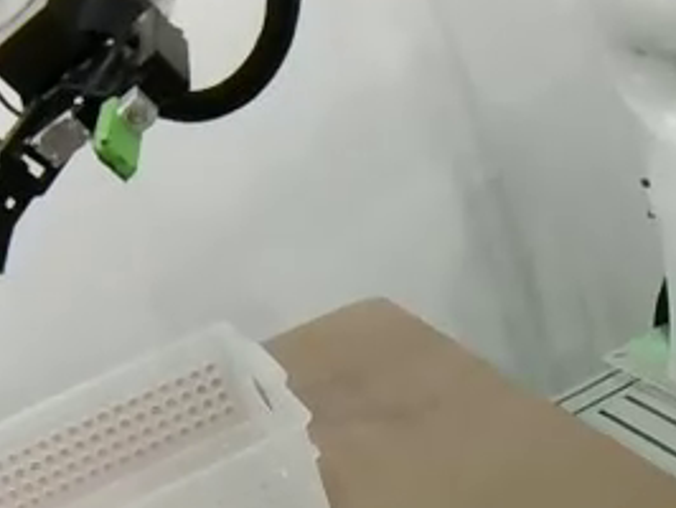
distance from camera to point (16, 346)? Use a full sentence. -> The camera's distance to point (16, 346) comes out to 1.40 m.
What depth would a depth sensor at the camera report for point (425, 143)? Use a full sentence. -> Point (425, 143) has a depth from the camera of 1.56 m.
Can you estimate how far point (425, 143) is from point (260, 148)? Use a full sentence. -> The vector from point (260, 148) to point (425, 143) has a length of 0.28 m.
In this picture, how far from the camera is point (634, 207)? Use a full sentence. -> The camera sees point (634, 207) at a depth of 1.71 m.
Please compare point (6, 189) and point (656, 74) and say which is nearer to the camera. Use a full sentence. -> Comparing how far point (6, 189) and point (656, 74) are from the camera, the nearer is point (6, 189).
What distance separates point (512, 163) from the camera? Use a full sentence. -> The distance from the camera to point (512, 163) is 1.62 m.
